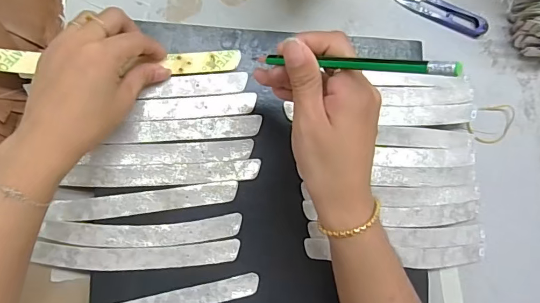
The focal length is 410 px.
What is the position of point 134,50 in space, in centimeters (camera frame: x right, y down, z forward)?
(-10.3, -7.6, 30.8)

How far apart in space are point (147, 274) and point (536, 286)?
15.51 inches

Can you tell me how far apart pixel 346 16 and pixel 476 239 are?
0.26 metres

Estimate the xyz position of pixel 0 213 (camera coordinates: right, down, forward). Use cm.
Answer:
(-18.0, 4.1, 26.6)

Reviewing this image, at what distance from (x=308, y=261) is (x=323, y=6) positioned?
0.814 ft

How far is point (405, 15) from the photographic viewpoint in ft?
1.42

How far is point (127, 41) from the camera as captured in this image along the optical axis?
0.30 meters

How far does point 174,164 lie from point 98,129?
8.5 centimetres

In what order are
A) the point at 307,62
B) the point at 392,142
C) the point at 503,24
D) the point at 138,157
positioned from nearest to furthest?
the point at 307,62, the point at 138,157, the point at 392,142, the point at 503,24

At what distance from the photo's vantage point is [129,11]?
0.38 m

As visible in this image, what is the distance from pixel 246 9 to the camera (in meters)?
0.41

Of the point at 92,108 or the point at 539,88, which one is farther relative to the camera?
the point at 539,88

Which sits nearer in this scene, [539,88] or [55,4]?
[55,4]

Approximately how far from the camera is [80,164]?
0.35m

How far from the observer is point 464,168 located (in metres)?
0.43

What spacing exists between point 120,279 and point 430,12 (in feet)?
1.30

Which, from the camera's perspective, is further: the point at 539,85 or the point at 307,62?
the point at 539,85

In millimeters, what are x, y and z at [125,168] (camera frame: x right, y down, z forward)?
(-126, 15, 353)

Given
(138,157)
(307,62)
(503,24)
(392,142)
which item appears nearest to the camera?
(307,62)

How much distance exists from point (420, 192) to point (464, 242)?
0.07m

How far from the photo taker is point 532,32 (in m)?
0.42

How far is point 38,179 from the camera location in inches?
10.75

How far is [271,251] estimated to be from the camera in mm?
374
